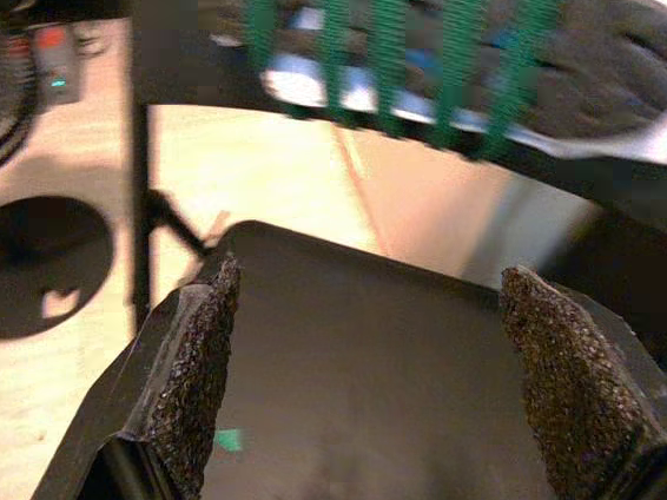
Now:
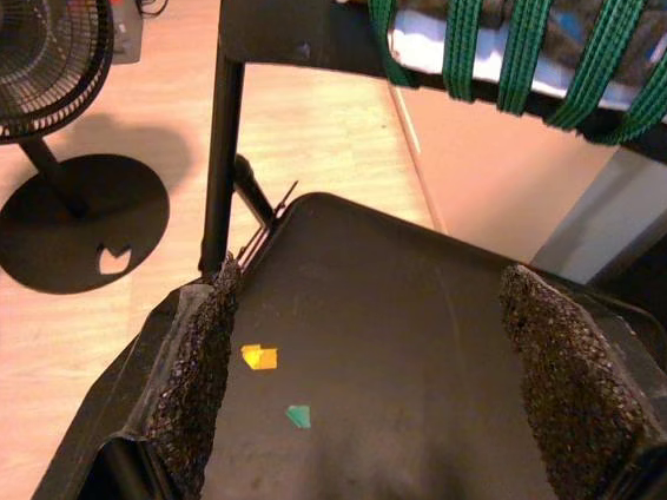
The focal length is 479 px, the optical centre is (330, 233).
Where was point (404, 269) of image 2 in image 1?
[331, 289]
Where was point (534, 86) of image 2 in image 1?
[403, 114]
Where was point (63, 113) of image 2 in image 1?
out of view
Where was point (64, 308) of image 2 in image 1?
[7, 355]
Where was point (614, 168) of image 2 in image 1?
[519, 181]
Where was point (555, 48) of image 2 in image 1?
[412, 82]
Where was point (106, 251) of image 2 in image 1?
[51, 294]
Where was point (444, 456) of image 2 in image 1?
[370, 466]
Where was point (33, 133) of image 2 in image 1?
out of view
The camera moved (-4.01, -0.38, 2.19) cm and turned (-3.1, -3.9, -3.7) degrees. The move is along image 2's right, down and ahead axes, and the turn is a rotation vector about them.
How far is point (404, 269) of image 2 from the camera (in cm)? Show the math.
In image 1: (331, 289)
Lens distortion: small
Corrected for the turn = (331, 289) rotated by (3.1, 3.9, 3.7) degrees = (361, 264)
Disparity in x = 361 - 404 = -43 px
Pixels from centre = 361 - 330 = 31 px
Depth = (focal length * move right - pixels from centre * move ahead) / disparity = (479 * (-4.01) - 31 * 2.19) / (-43) = (-1920.79 - 67.89) / (-43) = -1988.68 / (-43) = 46.2 cm
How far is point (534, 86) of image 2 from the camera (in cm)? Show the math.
In image 1: (403, 114)
Lens distortion: small
Corrected for the turn = (403, 114) rotated by (3.1, 3.9, 3.7) degrees = (447, 90)
Disparity in x = 447 - 534 = -87 px
Pixels from centre = 447 - 330 = 117 px
Depth = (focal length * move right - pixels from centre * move ahead) / disparity = (479 * (-4.01) - 117 * 2.19) / (-87) = (-1920.79 - 256.23) / (-87) = -2177.02 / (-87) = 25.0 cm
